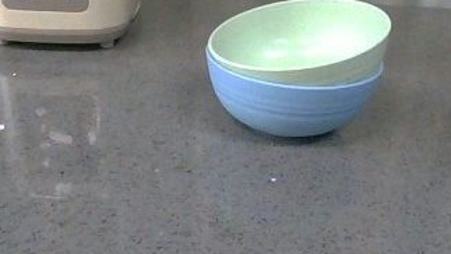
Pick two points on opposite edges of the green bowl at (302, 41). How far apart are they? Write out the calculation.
Real span ≈ 13.2 cm
Opposite edges: (212, 35), (386, 45)
Apparent span = √((386 − 212)² + (45 − 35)²) = 174 px
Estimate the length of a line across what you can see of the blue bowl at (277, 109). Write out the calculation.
Real span ≈ 11.0 cm
Opposite edges: (215, 92), (366, 103)
Apparent span = √((366 − 215)² + (103 − 92)²) = 151 px
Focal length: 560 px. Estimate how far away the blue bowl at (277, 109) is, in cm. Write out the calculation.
Depth = focal length × real span ÷ apparent span = 560 × 11.0 ÷ 151 = 40.8 cm
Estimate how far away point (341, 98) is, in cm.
38.1
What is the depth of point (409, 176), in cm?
38.8
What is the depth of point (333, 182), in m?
0.376
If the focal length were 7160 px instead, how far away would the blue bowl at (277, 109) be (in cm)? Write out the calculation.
Depth = focal length × real span ÷ apparent span = 7160 × 11.0 ÷ 151 = 521.6 cm
